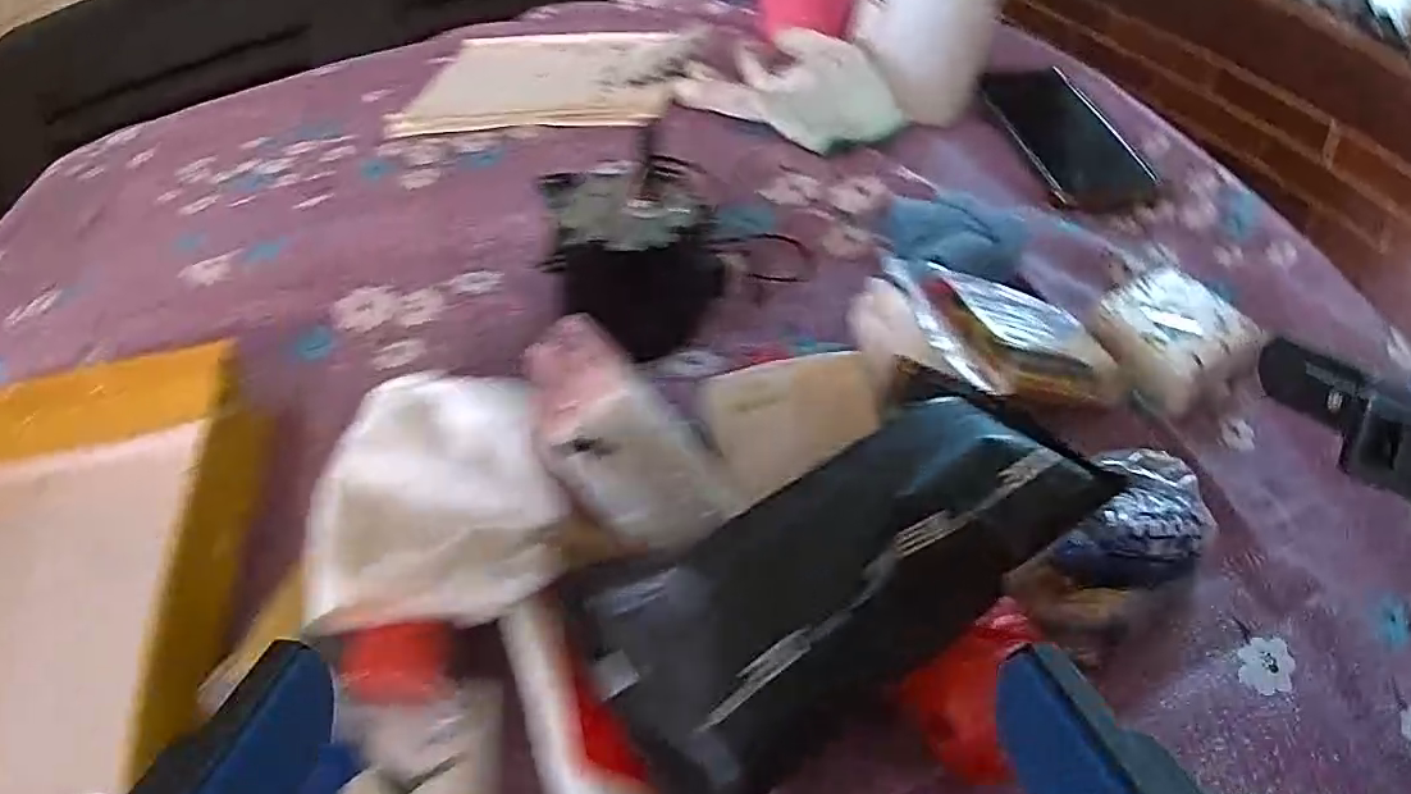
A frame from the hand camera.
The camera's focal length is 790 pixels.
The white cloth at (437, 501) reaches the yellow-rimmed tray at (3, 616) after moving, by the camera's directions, 19.3 centimetres left, 5.4 centimetres down and 2.8 centimetres forward.
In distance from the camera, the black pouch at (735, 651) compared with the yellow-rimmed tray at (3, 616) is closer.
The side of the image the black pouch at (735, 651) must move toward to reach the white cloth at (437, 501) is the left.
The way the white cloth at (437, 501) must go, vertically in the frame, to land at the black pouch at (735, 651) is down.
